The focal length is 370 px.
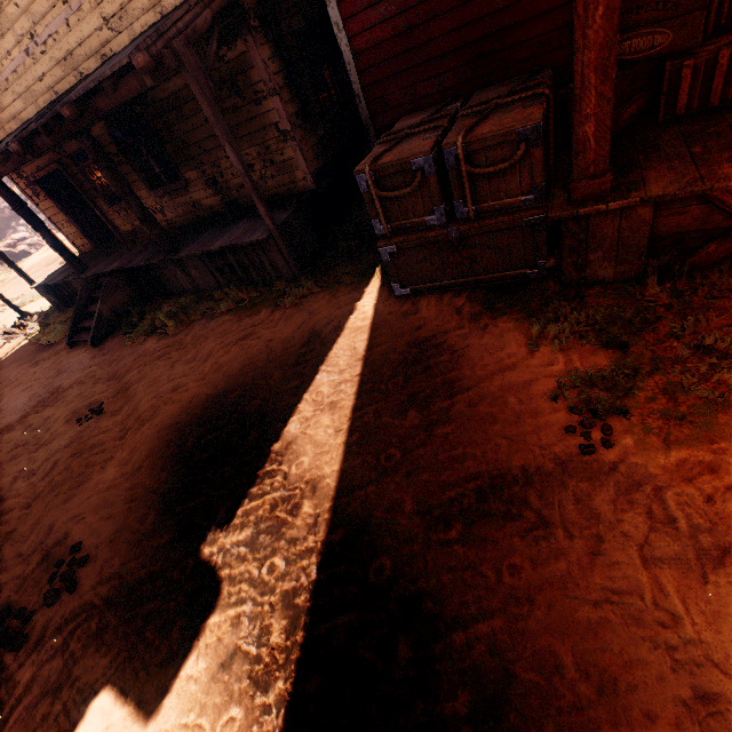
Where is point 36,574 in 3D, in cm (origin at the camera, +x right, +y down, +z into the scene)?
(-370, 234, 410)

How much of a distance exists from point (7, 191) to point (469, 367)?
446 inches

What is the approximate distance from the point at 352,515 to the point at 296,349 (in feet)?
9.37

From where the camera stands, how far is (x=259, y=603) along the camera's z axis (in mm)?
3000

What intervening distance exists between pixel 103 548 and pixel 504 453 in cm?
436

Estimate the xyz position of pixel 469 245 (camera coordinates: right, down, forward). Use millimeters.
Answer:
(1291, -1505, 4566)

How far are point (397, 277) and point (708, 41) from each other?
3988 mm

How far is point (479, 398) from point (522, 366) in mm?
564

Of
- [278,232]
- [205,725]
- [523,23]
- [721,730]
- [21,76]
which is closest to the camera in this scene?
[721,730]

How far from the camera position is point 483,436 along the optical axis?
3344 mm

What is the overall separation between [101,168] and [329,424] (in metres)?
6.78

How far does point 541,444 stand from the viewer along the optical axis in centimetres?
309

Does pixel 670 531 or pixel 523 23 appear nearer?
pixel 670 531

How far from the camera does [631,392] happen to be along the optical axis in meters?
3.11

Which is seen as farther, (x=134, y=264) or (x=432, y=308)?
(x=134, y=264)

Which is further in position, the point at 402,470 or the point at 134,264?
the point at 134,264

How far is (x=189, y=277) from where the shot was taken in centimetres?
822

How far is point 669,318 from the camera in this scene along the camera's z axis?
3430 mm

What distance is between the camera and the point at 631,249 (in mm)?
3785

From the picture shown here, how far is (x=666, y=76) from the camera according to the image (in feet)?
12.8

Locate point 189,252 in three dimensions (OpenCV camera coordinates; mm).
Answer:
(-3670, -2364, 7602)

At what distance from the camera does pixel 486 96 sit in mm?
4684

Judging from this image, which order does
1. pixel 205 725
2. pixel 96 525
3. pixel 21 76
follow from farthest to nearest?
pixel 21 76 > pixel 96 525 > pixel 205 725
